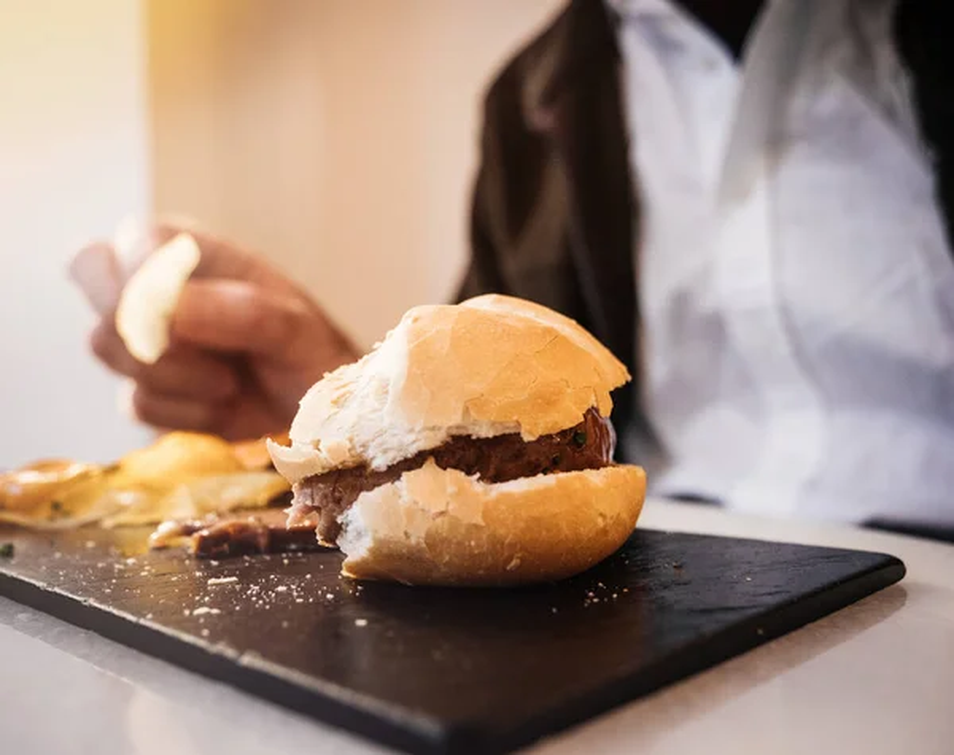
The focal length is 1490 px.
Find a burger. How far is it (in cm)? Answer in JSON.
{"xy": [466, 452], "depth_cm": 39.2}
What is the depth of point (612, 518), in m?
0.406
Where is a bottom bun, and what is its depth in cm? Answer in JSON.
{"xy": [488, 525], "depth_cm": 38.0}
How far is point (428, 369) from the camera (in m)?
0.384
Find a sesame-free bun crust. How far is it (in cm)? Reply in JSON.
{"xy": [450, 387], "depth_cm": 38.4}
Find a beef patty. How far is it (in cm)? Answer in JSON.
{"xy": [465, 460], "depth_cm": 39.2}
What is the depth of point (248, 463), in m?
0.561
